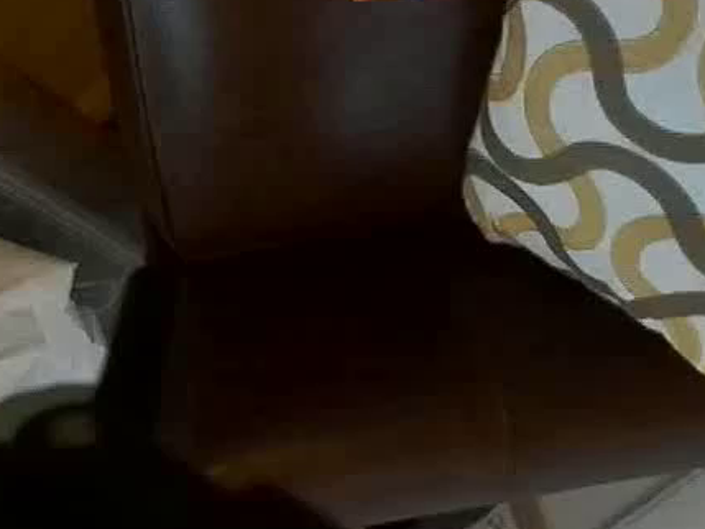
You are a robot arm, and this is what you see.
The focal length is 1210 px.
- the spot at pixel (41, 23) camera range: 1343 mm.
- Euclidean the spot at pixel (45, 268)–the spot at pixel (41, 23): 370 mm.
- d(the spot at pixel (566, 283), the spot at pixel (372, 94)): 236 mm.
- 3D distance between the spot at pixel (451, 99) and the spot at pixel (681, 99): 211 mm.
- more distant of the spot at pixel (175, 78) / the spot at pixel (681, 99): The spot at pixel (175, 78).
